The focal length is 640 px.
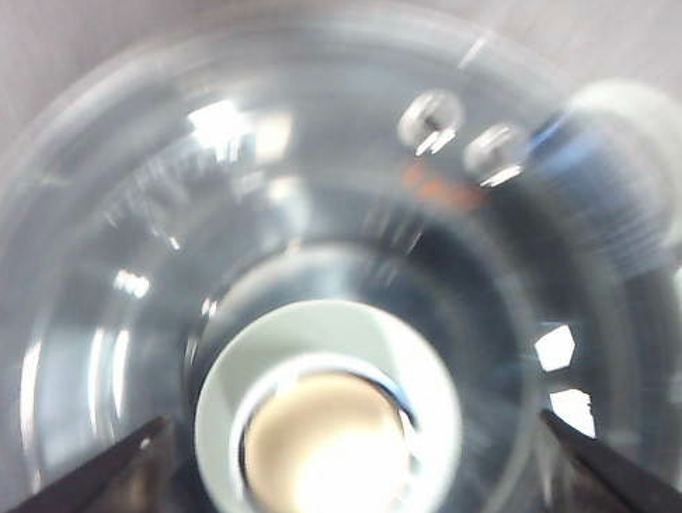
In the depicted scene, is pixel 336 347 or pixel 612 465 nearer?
pixel 612 465

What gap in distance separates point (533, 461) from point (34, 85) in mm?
326

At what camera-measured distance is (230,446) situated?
155 millimetres

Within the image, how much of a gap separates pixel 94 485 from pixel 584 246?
0.611 ft

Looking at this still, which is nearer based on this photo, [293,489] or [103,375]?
[293,489]

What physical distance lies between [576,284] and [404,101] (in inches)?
3.73

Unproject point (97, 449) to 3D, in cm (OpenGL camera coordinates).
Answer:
(-9.8, -7.7, -25.9)

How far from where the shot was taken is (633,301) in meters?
0.22

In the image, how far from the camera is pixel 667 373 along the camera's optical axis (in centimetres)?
21.6

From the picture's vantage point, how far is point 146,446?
0.11 metres

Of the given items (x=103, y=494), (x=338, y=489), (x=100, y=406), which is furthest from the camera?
(x=100, y=406)

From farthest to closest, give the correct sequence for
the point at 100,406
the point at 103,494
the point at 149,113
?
the point at 100,406, the point at 149,113, the point at 103,494

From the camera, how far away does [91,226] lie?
0.23 metres

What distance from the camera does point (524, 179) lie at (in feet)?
0.74

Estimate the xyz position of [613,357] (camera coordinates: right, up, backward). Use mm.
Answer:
(99, -37, -229)

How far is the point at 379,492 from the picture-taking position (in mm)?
153

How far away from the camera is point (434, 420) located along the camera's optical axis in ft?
0.58

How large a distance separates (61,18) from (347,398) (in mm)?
311

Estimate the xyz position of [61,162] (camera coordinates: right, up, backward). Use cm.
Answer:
(-8.8, 3.0, -20.7)

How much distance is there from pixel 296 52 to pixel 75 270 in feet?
0.36

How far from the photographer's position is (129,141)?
213mm

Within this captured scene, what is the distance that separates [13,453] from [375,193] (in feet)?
0.57

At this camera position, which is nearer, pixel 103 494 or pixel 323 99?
pixel 103 494
